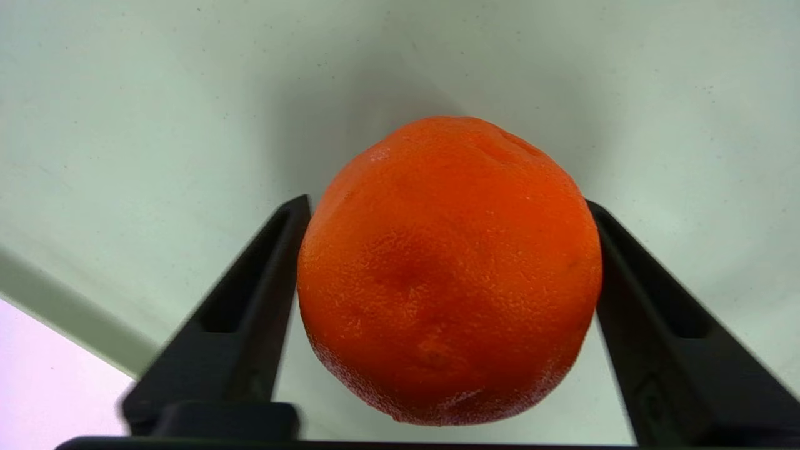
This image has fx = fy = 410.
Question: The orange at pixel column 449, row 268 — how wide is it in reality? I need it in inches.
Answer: 2.3

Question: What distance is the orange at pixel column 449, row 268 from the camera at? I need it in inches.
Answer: 2.6

